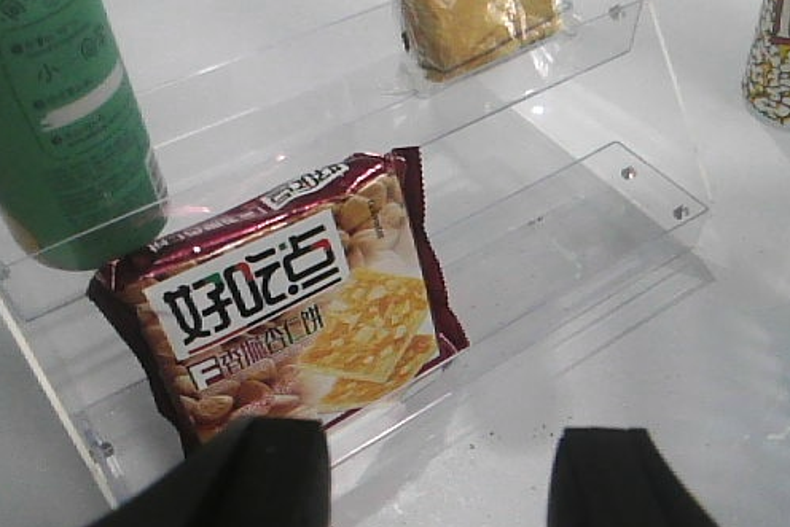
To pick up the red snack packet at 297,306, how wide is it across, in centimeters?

13.2 centimeters.

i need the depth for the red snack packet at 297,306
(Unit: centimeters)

32.7 centimeters.

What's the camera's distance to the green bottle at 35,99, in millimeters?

267 millimeters.

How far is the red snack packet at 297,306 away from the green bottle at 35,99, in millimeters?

120 millimeters.

